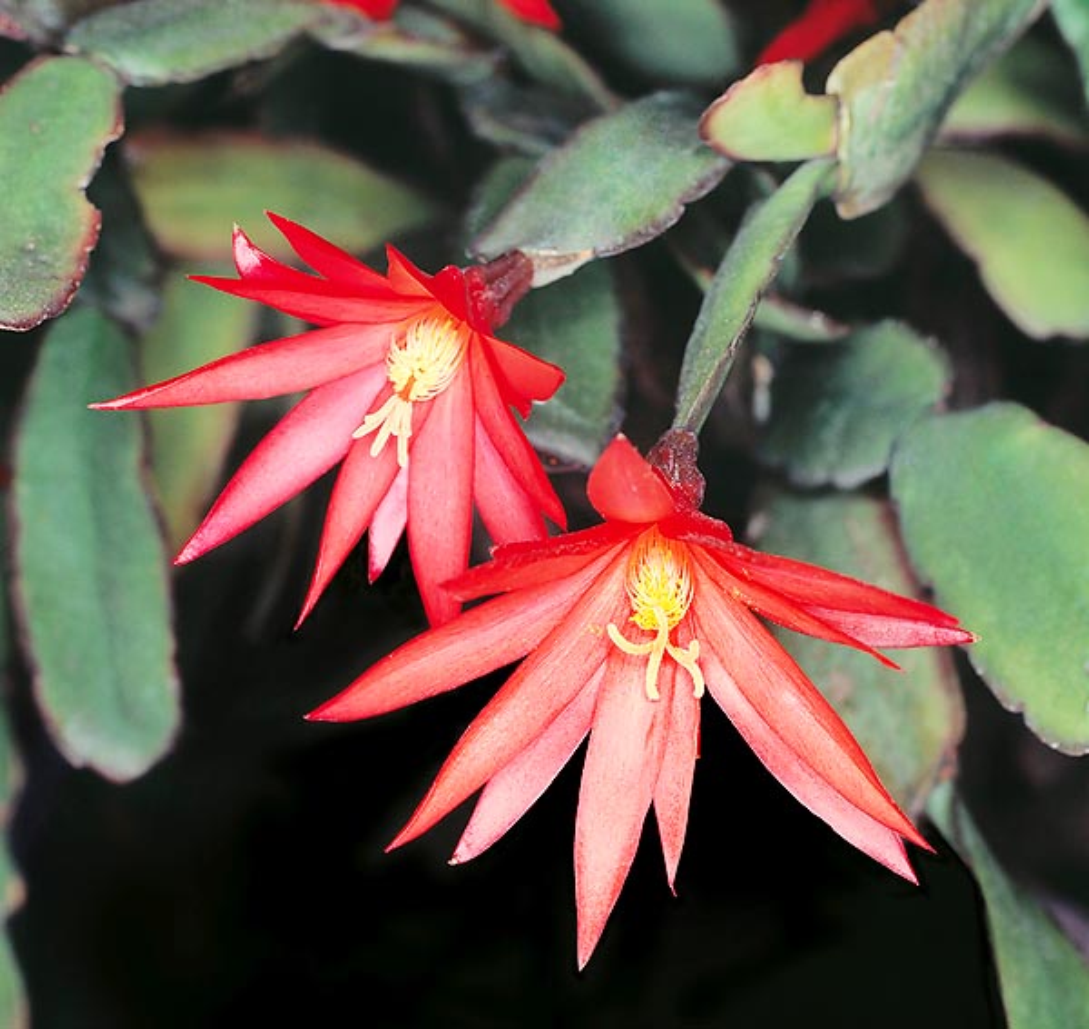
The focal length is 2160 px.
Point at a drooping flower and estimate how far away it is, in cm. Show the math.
Pixel: (643, 679)
Opposite edges: (311, 717), (970, 641)
Apparent span = sqrt((970 - 311)**2 + (717 - 641)**2) = 663 px
Real span ~ 5.7 cm
Depth = focal length * real span / apparent span = 2160 * 5.7 / 663 = 18.6 cm
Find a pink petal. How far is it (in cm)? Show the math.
Pixel: (616, 790)
Opposite edges: (579, 968), (641, 659)
Apparent span = sqrt((641 - 579)**2 + (968 - 659)**2) = 315 px
Real span ~ 2.7 cm
Depth = focal length * real span / apparent span = 2160 * 2.7 / 315 = 18.5 cm
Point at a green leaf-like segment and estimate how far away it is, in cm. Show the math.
Pixel: (91, 559)
Opposite edges: (69, 316), (113, 777)
Apparent span = sqrt((113 - 69)**2 + (777 - 316)**2) = 463 px
Real span ~ 4.9 cm
Depth = focal length * real span / apparent span = 2160 * 4.9 / 463 = 22.9 cm
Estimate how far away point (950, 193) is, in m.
0.230
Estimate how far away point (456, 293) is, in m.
0.182
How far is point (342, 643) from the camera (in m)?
0.236
